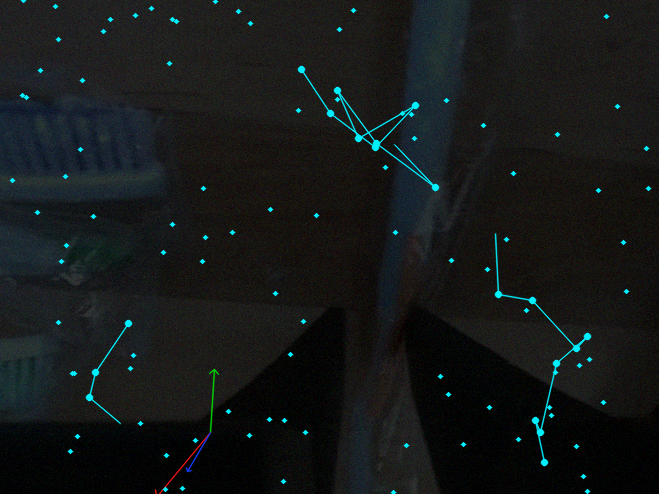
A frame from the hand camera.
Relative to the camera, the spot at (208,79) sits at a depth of 7.4 centimeters.
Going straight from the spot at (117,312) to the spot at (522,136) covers 8.7 centimeters.
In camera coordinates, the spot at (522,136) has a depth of 7.9 centimeters.
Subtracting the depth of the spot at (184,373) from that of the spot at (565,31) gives -3.5 centimeters.
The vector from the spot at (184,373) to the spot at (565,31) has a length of 10.4 centimeters.
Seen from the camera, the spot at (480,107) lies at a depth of 7.5 centimeters.
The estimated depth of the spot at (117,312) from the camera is 9.4 centimeters.
